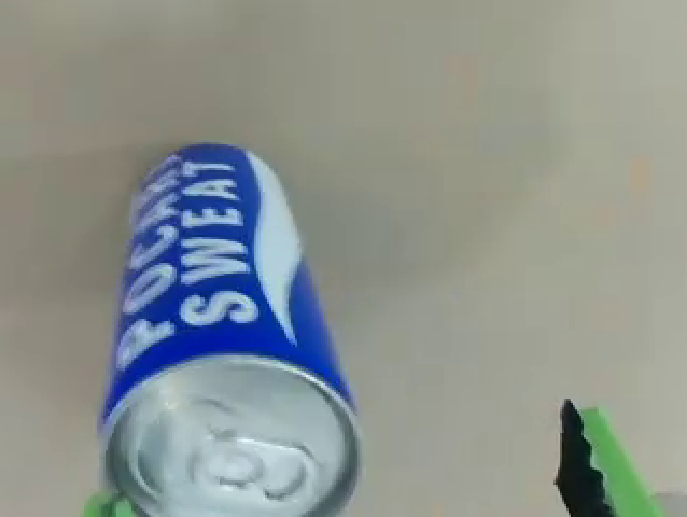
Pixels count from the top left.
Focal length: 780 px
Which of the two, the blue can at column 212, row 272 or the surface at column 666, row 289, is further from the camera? The surface at column 666, row 289 lies farther out.
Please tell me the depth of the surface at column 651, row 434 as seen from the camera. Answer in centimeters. It's 34.9 centimeters away.
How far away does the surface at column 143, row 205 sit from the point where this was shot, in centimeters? I'd say 21.6 centimeters.
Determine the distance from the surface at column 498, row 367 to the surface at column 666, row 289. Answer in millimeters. About 79 millimeters, straight-line.
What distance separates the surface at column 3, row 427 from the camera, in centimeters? Roughly 28.4 centimeters.
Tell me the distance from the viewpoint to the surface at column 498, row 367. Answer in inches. 12.3 inches.
